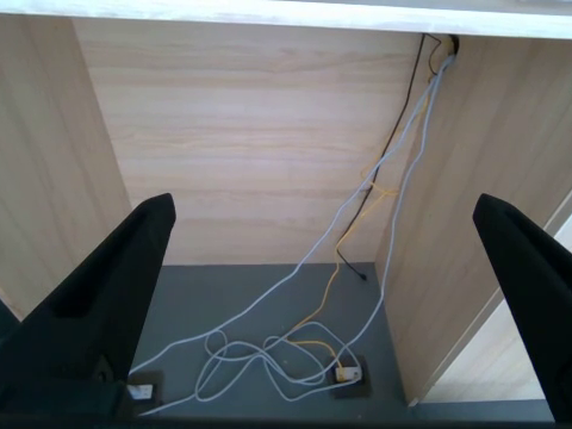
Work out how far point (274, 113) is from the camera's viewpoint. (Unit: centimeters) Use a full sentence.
Seen from the camera, point (274, 113) lies at a depth of 90.4 cm.
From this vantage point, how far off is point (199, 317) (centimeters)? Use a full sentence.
The z-distance from the camera to point (199, 317) is 113.9 cm.
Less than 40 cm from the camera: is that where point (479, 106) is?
Nope.
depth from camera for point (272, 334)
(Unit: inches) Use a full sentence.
Looking through the camera, point (272, 334) is about 43.8 in away.
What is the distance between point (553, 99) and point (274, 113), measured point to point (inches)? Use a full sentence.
The Euclidean distance from point (553, 99) to point (274, 113) measures 21.1 in.
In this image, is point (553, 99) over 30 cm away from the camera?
Yep.
